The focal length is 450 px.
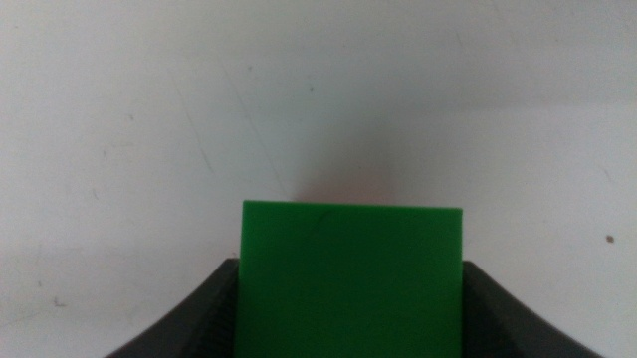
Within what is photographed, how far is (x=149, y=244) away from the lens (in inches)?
7.68

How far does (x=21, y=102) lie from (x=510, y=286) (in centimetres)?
23.2

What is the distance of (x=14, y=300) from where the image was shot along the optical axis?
0.190m

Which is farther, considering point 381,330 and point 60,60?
point 60,60

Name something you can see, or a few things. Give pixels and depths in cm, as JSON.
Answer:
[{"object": "green cube", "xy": [352, 278], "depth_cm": 10.0}, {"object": "table", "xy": [149, 118], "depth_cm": 20.4}]

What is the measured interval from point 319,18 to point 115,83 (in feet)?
0.325

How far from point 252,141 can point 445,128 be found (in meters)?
0.089

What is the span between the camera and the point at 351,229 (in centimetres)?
10.2

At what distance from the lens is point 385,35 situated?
21.3cm

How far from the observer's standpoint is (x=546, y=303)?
196 millimetres

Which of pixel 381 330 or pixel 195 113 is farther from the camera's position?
pixel 195 113

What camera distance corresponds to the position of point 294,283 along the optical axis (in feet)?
0.331

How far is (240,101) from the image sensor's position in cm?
20.6

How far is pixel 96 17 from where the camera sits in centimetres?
21.1

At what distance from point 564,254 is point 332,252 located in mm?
146

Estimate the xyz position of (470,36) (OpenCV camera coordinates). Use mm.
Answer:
(75, -69, 214)

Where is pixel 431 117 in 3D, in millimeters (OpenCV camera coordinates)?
(55, -29, 207)
